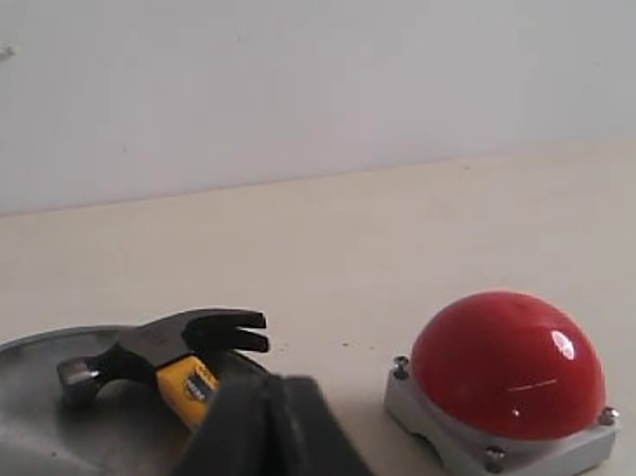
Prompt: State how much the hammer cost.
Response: Can't tell from the photo.

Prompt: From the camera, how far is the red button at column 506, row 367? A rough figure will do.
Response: 396mm

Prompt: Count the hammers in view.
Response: Just one.

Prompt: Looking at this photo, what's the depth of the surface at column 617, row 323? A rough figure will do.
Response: 559mm

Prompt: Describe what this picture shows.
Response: A hammer with a black head and yellow on its handle rests in a dark, rounded pan-like container on a pale surface, to the left of a big red dome button on a light-coloured base, with dark gripper fingers at the bottom edge.

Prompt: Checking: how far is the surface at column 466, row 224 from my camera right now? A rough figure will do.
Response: 675mm

